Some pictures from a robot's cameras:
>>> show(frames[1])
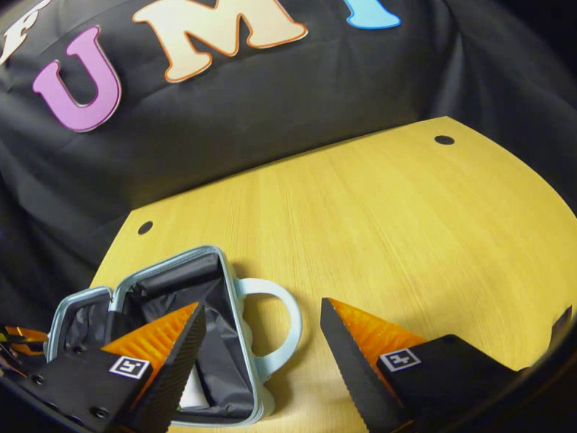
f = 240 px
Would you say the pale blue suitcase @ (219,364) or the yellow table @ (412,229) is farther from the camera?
The yellow table.
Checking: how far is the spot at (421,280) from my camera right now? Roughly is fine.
29 cm.
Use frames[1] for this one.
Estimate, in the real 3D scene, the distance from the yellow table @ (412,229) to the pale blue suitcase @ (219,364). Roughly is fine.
37 cm.
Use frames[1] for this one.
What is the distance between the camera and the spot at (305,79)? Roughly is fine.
48 cm.
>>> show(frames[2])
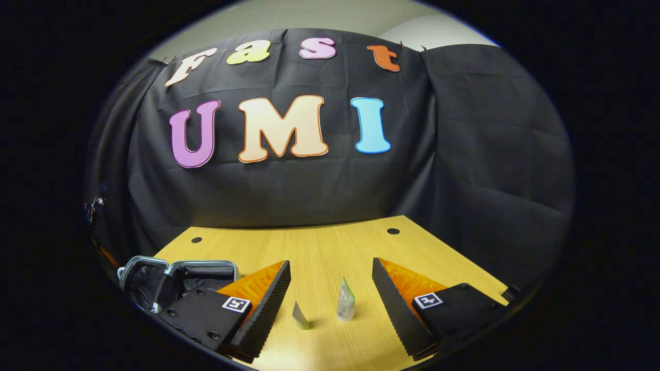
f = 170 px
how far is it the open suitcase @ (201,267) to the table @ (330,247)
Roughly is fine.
44 cm.
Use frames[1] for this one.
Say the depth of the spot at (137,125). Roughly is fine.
46 cm.
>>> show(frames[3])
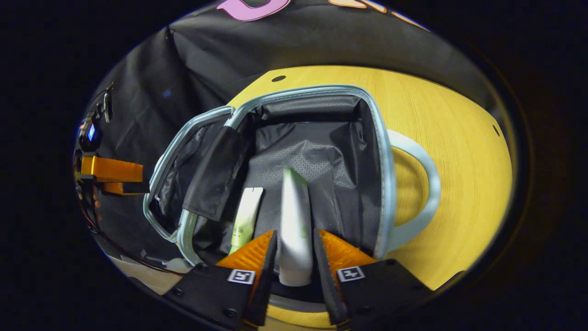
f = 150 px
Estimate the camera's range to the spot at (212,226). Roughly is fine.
18 cm.
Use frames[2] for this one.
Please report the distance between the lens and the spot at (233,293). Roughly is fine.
8 cm.
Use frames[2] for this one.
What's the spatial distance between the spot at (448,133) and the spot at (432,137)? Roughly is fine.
11 cm.
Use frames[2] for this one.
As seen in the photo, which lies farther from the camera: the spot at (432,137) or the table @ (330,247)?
The spot at (432,137).
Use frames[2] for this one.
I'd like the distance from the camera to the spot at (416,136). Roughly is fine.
75 cm.
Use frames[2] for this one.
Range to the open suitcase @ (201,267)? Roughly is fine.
30 cm.
